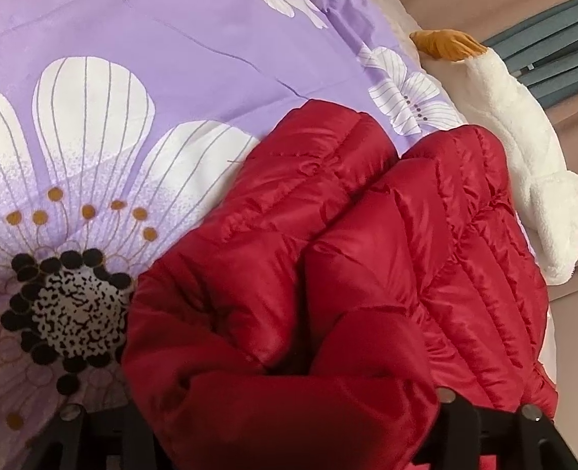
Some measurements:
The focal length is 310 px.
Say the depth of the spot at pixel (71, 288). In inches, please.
3.2 in

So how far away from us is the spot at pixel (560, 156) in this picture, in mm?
440 mm

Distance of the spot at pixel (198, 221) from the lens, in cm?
12.5 cm

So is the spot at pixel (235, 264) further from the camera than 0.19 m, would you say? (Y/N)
N

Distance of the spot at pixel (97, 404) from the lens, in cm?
7.0 cm

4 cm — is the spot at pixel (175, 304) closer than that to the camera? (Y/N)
N

